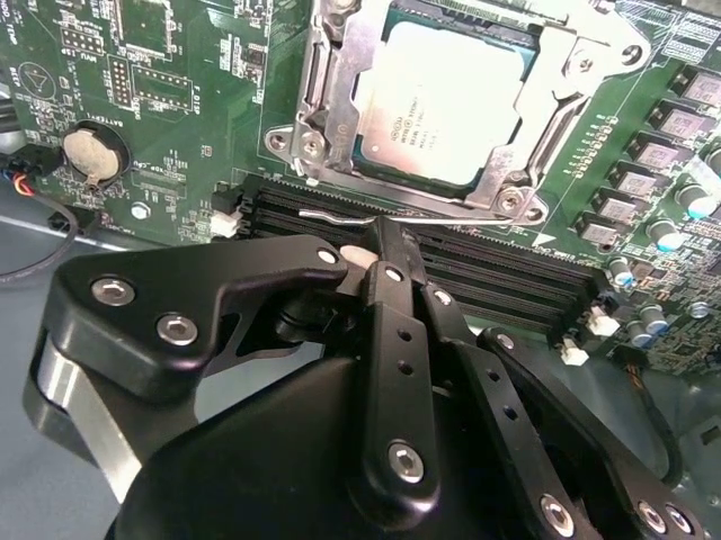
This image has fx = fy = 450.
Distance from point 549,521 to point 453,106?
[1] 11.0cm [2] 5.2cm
[1]
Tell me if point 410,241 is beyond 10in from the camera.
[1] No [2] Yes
[1]
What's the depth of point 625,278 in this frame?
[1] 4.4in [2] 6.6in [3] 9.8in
[2]
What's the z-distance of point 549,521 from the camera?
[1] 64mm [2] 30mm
[1]
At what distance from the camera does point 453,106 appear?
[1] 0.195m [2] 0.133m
[2]
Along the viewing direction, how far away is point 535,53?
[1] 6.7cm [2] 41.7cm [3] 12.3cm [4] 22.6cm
[3]
